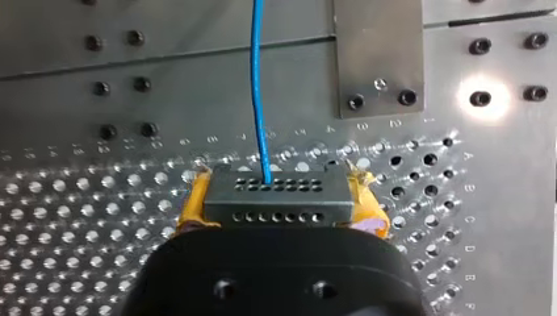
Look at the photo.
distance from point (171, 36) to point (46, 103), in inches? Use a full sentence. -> Measured in 3D, the distance from point (171, 36) to point (46, 103) is 4.2 in.
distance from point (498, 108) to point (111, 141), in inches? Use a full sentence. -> Measured in 3D, the distance from point (498, 108) to point (111, 141) is 10.3 in.
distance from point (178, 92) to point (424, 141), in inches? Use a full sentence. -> Measured in 3D, the distance from point (178, 92) to point (424, 141) is 6.7 in.
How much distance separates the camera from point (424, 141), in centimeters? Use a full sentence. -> Point (424, 141) sits 26.6 cm from the camera.
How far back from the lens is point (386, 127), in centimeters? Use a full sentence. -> The distance between the lens and point (386, 127) is 26.8 cm.
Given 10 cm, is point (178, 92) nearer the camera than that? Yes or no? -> no
